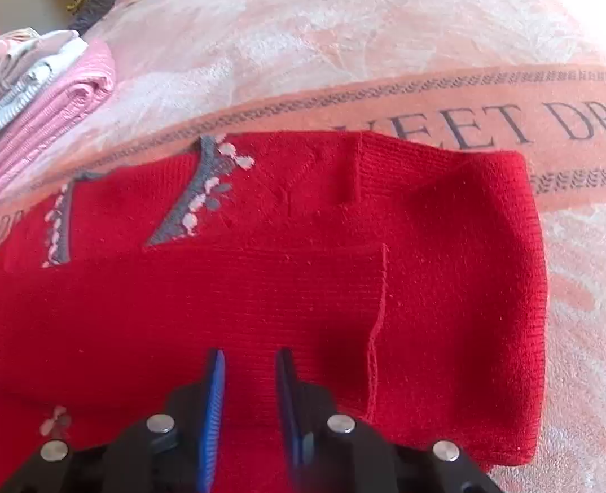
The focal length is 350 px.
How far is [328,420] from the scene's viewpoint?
7.8 cm

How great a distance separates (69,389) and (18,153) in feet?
1.321

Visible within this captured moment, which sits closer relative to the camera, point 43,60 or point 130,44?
point 43,60

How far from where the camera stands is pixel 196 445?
68 millimetres

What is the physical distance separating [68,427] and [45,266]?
0.496ft

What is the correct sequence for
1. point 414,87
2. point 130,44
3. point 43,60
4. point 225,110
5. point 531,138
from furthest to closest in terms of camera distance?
point 130,44, point 43,60, point 225,110, point 414,87, point 531,138

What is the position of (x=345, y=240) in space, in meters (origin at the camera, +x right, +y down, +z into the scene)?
(0.020, -0.003, 0.160)

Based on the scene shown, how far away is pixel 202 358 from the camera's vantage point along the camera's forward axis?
0.488 ft

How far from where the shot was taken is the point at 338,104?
23.9 centimetres

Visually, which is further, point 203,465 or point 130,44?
point 130,44

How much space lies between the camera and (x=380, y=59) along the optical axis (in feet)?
0.853

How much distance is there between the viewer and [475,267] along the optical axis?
0.443 ft

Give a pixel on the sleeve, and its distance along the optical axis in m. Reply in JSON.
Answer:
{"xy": [190, 311], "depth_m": 0.163}

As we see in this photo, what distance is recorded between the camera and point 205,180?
8.66 inches

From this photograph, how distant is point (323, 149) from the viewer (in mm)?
206

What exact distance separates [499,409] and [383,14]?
1.203ft

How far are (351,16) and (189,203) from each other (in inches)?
11.17

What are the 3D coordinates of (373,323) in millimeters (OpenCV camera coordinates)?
(29, 30, 136)
